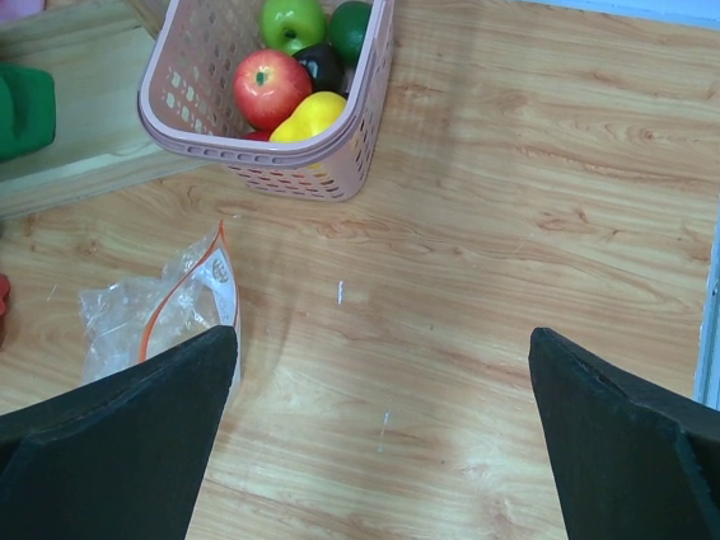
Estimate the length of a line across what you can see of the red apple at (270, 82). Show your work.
Actual size ~ 7.5 cm
Endpoints: (241, 112), (295, 59)
Apparent size = sqrt((295 - 241)**2 + (112 - 59)**2) = 76 px
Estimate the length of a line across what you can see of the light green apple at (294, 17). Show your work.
Actual size ~ 7.4 cm
Endpoints: (261, 32), (320, 6)
Apparent size = sqrt((320 - 261)**2 + (32 - 6)**2) = 64 px
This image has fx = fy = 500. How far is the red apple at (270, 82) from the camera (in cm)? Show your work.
Depth = focal length * actual size / apparent size = 500 * 7.5 / 76 = 49.3 cm
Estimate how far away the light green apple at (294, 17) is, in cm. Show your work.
Depth = focal length * actual size / apparent size = 500 * 7.4 / 64 = 57.8 cm
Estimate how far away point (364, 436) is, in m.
0.511
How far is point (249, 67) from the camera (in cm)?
48.5
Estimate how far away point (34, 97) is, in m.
0.617
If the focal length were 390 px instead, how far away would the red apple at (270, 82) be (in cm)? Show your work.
Depth = focal length * actual size / apparent size = 390 * 7.5 / 76 = 38.5 cm
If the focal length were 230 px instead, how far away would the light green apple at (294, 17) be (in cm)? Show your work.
Depth = focal length * actual size / apparent size = 230 * 7.4 / 64 = 26.6 cm
